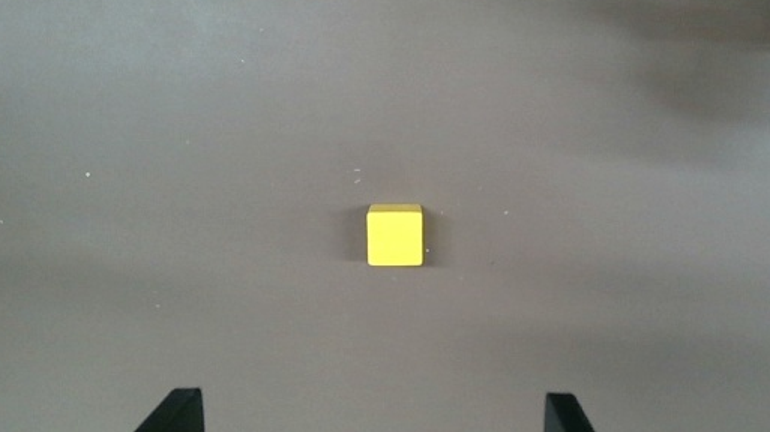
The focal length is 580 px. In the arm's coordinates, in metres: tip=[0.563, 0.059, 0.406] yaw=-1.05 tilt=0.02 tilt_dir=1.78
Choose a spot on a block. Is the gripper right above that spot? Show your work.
Block: at (395, 224)
Going straight down, the gripper lands at: (409, 218)
Error right in the picture ≈ -0.012 m
Error up in the picture ≈ -0.006 m
Picture right, in the arm's axes = (cos(yaw), sin(yaw)) = (cos(-1.05), sin(-1.05)) = (0.498, -0.867)
Picture up, in the arm's axes = (-sin(yaw), cos(yaw)) = (0.867, 0.498)
Move = error right · picture right + error up · picture up = -0.012 · (0.498, -0.867) + (-0.006) · (0.867, 0.498) = (-0.011, 0.007) m
New position = tip + move = (0.563, 0.059) + (-0.011, 0.007) = (0.552, 0.066) m
Distance to move = √((-0.011)² + 0.007²) = 0.013 m
Lined up (within 0.02 m)? 0.013 < 0.02, so yes
